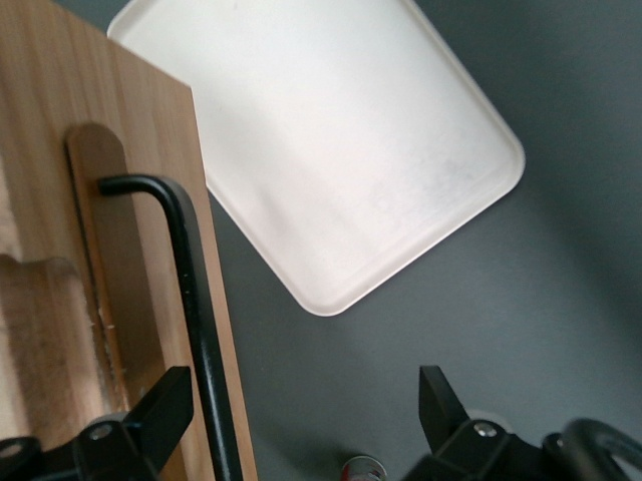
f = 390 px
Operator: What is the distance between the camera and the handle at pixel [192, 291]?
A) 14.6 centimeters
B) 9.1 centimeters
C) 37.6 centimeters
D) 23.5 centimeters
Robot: A)
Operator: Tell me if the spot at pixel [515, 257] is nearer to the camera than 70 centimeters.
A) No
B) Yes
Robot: B)
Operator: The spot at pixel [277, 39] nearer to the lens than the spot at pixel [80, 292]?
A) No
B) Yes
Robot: A)
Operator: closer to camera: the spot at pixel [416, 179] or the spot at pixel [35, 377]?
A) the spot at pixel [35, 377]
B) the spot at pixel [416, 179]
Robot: A)
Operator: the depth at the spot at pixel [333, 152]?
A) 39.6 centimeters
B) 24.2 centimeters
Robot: A)
